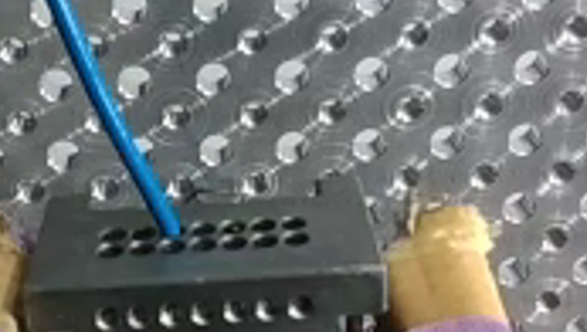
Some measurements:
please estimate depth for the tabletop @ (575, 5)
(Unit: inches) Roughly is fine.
11 in
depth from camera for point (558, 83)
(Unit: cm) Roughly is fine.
28 cm
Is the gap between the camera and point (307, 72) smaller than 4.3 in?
no
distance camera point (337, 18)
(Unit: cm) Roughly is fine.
27 cm
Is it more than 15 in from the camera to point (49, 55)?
no
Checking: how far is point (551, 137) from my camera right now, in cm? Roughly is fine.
29 cm
